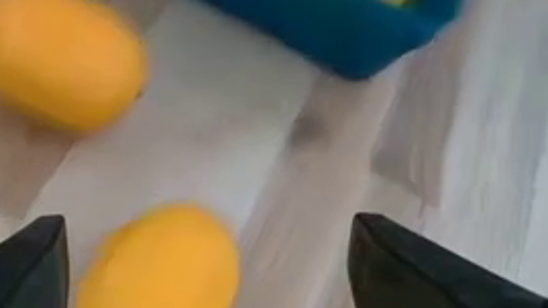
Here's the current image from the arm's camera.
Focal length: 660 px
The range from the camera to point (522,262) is 35.9 centimetres.
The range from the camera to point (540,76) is 42.4 centimetres.
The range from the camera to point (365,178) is 34.7 centimetres.
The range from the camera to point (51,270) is 8.7 centimetres.
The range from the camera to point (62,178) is 28.7 centimetres.
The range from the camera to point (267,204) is 32.1 centimetres.
